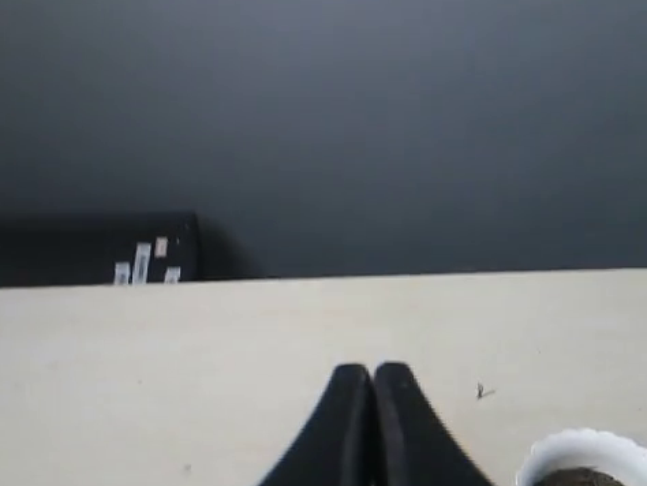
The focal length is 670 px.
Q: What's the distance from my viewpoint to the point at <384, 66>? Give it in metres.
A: 0.900 m
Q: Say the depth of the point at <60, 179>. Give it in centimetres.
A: 103.3 cm
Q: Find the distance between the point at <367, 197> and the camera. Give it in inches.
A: 41.9 in
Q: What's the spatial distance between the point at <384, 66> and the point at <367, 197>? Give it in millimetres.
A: 233 mm
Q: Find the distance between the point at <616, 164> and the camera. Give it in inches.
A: 41.0 in
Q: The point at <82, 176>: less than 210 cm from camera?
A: yes
